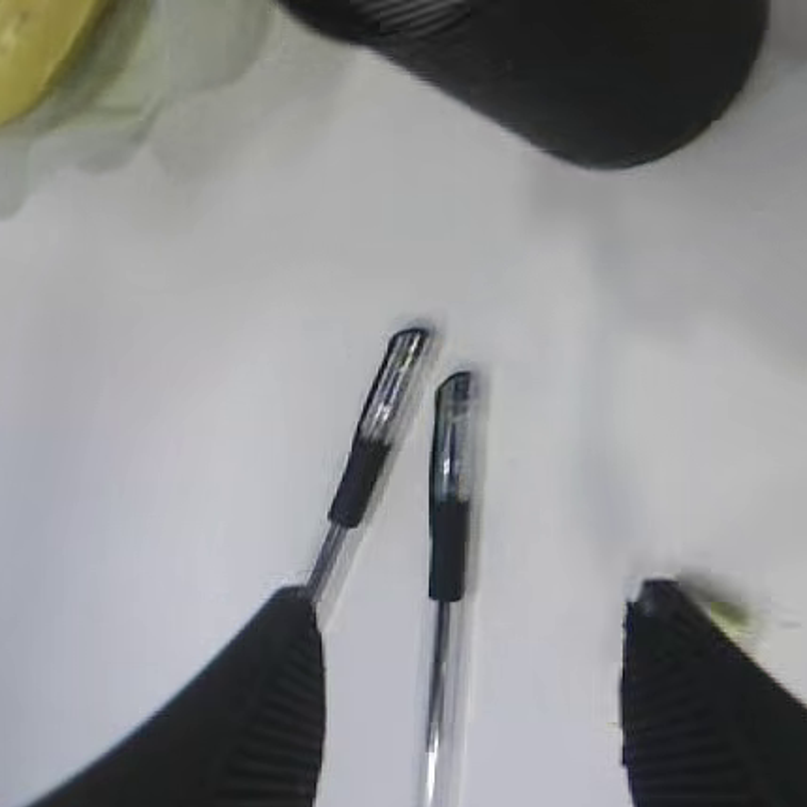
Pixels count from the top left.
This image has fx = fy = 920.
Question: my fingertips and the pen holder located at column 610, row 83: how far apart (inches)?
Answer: 5.1 in.

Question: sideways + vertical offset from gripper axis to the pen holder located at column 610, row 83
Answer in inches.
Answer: Right by 1.3 in and up by 2.2 in.

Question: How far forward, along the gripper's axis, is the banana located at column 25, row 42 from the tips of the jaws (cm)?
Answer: 26.2 cm.

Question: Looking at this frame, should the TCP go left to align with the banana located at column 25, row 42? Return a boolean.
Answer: True

